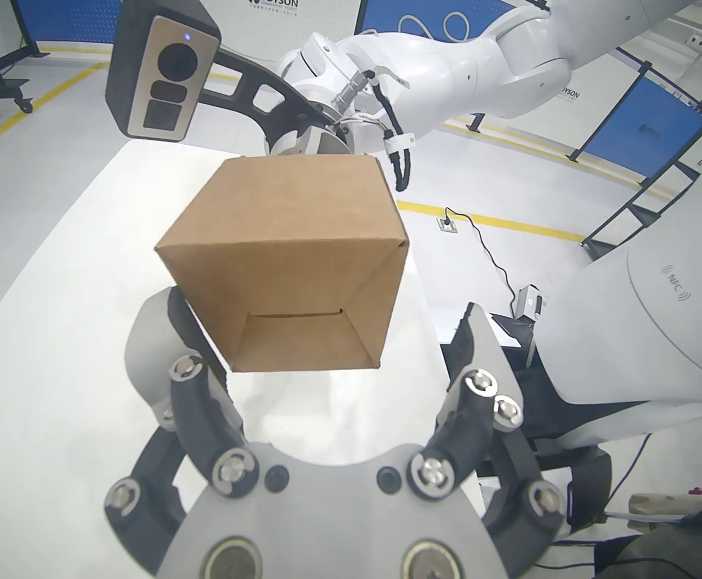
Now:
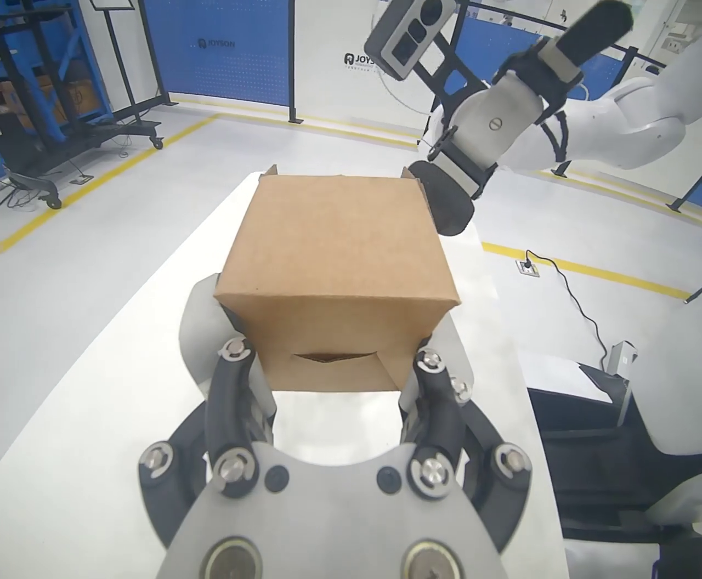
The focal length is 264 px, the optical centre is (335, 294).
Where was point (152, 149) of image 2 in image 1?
[20, 114]
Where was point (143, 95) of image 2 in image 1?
[5, 47]
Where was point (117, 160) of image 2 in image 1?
out of view
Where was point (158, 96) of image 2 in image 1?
[24, 47]
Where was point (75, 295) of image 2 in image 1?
out of view
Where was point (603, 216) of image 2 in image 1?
[511, 170]
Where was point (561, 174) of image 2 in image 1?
[475, 130]
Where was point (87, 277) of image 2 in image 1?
out of view
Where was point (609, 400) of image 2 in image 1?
[518, 345]
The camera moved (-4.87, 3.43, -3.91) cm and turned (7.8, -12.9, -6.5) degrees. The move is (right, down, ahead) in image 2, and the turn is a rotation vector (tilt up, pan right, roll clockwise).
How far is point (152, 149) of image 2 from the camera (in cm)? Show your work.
Match in image 1: (20, 114)
Lens distortion: too large to triangulate
Estimated depth ≈ 206.0 cm
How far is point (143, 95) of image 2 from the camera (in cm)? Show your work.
Match in image 1: (5, 47)
Lens distortion: too large to triangulate
Estimated depth ≈ 261.2 cm
